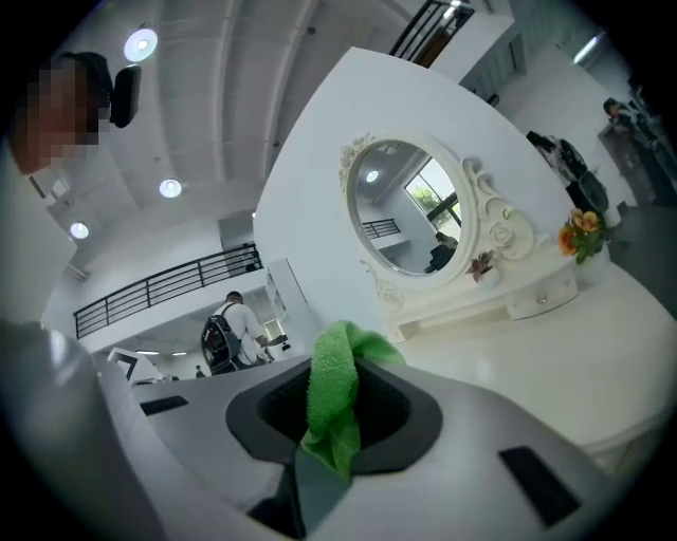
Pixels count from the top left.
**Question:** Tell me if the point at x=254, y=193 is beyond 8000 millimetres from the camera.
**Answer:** No

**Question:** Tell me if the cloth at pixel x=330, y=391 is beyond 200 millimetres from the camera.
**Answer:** No

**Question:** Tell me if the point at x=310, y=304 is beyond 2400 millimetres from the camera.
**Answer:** No

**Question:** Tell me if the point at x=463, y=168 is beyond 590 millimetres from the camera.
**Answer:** No

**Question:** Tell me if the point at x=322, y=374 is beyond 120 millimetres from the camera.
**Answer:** No

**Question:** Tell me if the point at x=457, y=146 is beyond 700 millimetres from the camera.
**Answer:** No

